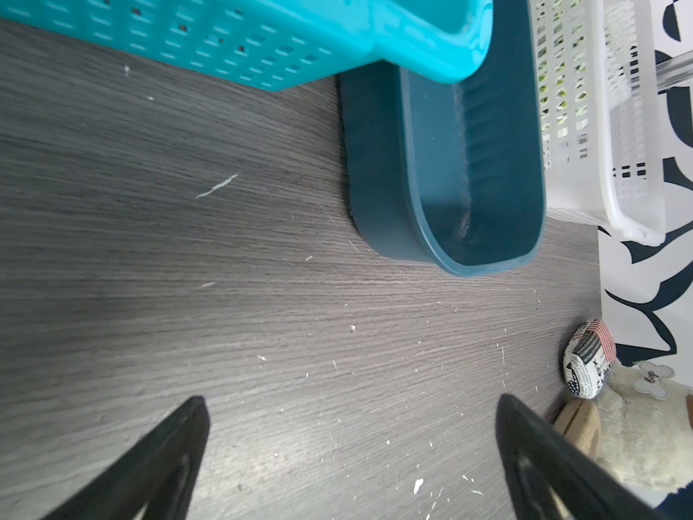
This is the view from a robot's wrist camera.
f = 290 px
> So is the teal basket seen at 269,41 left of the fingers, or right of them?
left
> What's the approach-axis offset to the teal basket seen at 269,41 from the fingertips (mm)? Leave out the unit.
62
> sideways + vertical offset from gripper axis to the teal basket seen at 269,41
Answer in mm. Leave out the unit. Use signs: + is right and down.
[-27, -102]
